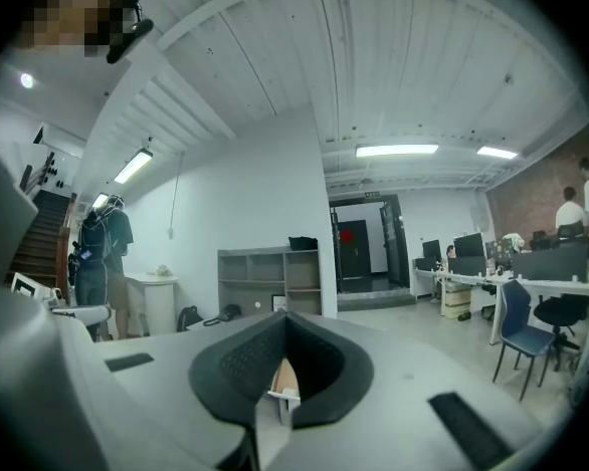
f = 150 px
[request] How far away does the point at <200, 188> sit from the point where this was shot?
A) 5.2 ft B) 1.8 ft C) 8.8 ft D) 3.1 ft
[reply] A) 5.2 ft
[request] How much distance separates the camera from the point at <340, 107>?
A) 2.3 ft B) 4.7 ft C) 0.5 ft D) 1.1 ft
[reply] B) 4.7 ft
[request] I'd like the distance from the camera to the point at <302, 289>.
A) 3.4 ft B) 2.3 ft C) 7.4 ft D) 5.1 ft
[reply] A) 3.4 ft
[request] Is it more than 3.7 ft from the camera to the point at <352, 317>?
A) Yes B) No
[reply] A) Yes
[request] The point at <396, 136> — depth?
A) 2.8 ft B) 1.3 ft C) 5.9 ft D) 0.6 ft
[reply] C) 5.9 ft
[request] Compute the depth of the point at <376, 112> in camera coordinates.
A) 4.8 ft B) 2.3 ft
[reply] A) 4.8 ft
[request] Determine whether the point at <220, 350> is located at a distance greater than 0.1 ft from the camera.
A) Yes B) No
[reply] A) Yes
